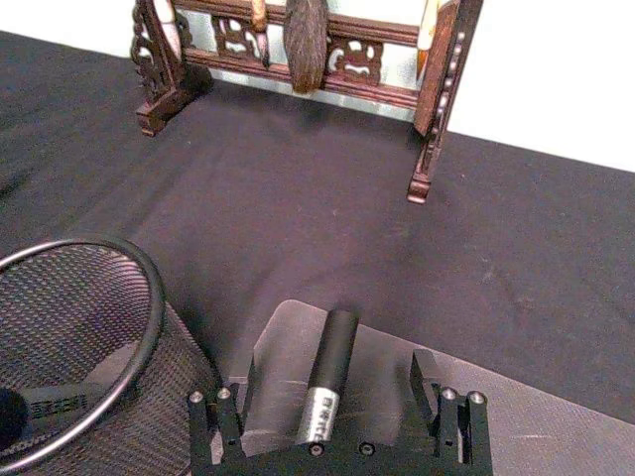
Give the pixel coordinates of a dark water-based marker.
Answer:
(327,372)

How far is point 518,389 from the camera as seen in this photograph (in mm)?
210

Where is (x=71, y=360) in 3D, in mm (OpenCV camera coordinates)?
(-126, 64, 201)

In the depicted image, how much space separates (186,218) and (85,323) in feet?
0.390

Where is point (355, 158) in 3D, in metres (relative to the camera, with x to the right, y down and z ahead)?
(0.035, -0.069, 0.335)

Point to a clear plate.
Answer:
[556, 427]

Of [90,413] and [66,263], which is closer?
[90,413]

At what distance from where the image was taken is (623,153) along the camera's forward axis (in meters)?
0.307

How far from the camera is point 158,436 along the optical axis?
0.515 ft

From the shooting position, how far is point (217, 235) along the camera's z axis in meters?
0.285

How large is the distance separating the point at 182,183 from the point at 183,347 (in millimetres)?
188

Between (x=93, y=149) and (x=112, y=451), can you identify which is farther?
(x=93, y=149)

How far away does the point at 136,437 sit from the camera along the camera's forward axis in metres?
0.144

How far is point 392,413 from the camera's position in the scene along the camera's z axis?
20.4cm

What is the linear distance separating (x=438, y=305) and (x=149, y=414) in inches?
6.77

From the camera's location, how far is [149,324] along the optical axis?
5.13 inches

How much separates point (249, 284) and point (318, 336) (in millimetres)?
60

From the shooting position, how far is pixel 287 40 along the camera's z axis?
26.4 centimetres

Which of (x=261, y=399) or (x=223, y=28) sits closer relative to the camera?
(x=261, y=399)
